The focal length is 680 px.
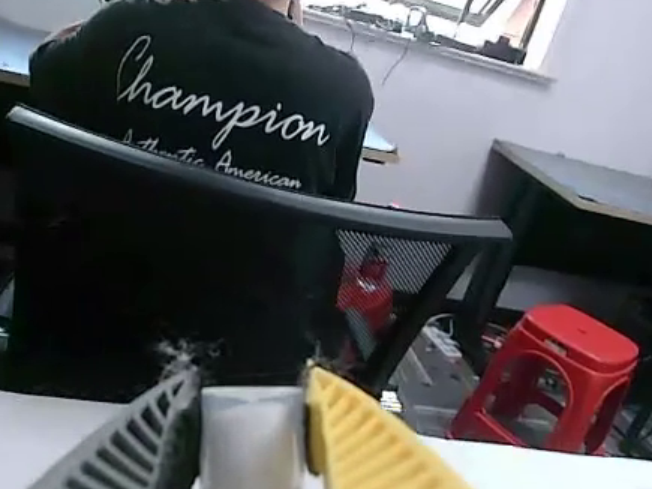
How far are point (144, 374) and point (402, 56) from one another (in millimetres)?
1662

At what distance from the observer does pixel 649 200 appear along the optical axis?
2111 millimetres

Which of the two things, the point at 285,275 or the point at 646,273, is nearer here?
the point at 285,275

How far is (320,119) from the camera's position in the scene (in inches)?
36.07

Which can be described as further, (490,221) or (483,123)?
(483,123)

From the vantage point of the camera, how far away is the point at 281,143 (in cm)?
90.5

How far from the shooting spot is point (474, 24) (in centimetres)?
217.0

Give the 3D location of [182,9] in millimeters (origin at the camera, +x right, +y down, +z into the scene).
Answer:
(-191, -312, 888)

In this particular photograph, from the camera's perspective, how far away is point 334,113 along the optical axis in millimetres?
926

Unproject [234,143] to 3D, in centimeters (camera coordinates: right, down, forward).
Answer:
(-12.2, -13.5, 89.4)

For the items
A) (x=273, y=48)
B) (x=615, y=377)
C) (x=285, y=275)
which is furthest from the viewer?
(x=615, y=377)

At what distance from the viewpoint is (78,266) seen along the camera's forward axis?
0.656 meters

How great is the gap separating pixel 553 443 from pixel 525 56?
3.922ft

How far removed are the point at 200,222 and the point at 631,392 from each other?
2005 millimetres

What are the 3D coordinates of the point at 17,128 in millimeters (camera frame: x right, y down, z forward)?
(-267, -101, 569)

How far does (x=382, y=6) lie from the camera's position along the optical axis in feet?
6.916

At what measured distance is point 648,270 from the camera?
2.318 meters

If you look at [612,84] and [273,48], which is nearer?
[273,48]

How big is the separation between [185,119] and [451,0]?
149.2cm

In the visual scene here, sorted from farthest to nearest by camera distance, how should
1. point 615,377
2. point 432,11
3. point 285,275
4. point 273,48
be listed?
point 432,11 > point 615,377 > point 273,48 > point 285,275

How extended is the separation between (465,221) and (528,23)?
1.755 meters

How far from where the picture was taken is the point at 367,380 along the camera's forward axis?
0.778 m

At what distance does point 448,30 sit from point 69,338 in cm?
177.2
